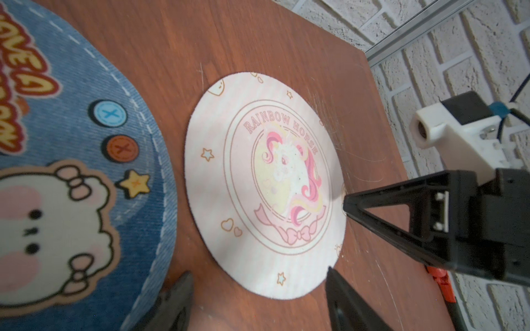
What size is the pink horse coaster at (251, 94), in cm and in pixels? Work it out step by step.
Real size ≈ 17.5 cm
Edges: (234, 74), (295, 298)
Apparent size = √((295 − 234)² + (298 − 74)²) = 232 px
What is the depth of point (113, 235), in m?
0.085
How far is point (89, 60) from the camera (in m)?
0.096
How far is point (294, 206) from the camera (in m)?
0.162
